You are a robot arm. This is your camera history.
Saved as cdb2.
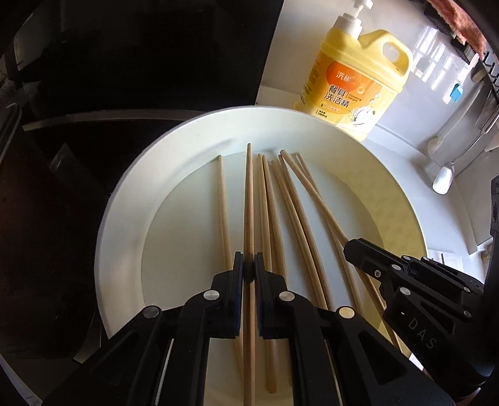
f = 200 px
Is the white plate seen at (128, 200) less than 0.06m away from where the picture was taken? no
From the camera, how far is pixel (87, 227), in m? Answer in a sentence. It's 0.117m away.
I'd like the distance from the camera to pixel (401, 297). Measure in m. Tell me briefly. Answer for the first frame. Looks like 0.065m.
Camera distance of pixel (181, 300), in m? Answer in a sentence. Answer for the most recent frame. Its depth is about 0.130m.
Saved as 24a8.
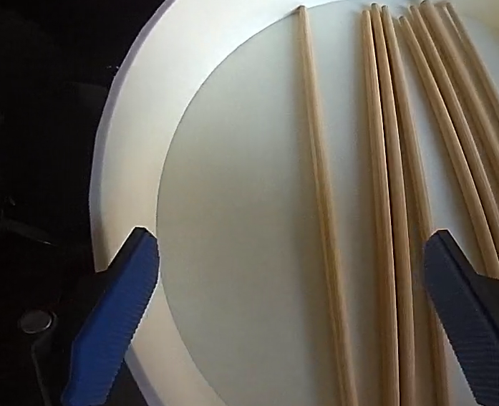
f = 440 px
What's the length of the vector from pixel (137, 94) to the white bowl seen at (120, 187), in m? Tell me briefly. Just about 0.035m.
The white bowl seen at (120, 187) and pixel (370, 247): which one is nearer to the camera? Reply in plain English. The white bowl seen at (120, 187), by the look of it.
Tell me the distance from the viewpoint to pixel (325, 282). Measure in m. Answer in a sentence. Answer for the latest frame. Its depth is about 0.183m.
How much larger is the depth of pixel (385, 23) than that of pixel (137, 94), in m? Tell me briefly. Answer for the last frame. Just about 0.064m.
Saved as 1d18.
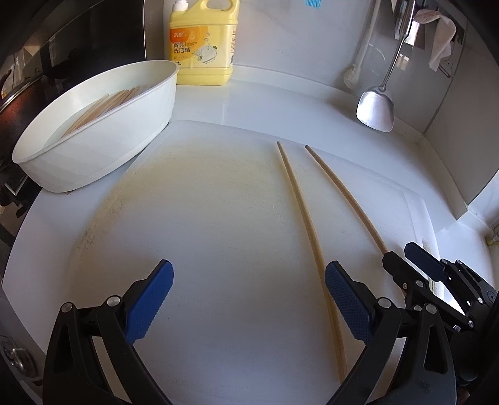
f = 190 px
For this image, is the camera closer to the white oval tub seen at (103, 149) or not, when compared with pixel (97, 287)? no
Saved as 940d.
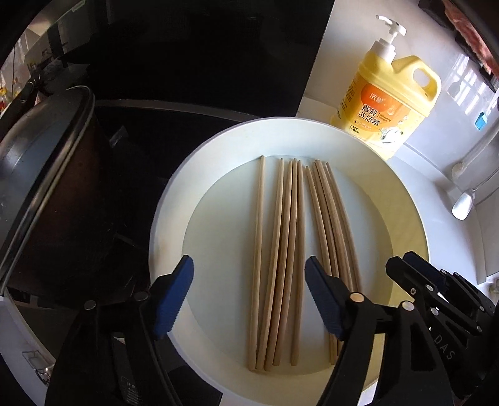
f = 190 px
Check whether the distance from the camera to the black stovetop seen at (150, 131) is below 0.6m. yes
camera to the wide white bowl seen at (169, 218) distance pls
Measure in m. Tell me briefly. Around 0.144m.
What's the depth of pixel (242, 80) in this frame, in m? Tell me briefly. Around 0.240m.
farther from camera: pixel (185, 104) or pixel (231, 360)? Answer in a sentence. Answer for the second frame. Pixel (185, 104), it's more distant.
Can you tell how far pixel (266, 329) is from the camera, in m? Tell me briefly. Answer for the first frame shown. Close to 0.062m.
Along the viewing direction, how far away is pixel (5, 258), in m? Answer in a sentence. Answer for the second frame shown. I'd estimate 0.151m.
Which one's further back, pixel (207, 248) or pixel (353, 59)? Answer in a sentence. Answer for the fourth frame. Pixel (353, 59) is the farther one.
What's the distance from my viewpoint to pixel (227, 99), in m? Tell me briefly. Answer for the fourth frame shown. Roughly 0.276m.
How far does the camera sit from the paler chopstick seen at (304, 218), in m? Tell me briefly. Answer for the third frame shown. 0.157m.
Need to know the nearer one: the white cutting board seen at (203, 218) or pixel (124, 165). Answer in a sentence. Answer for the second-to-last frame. I'd say the white cutting board seen at (203, 218).
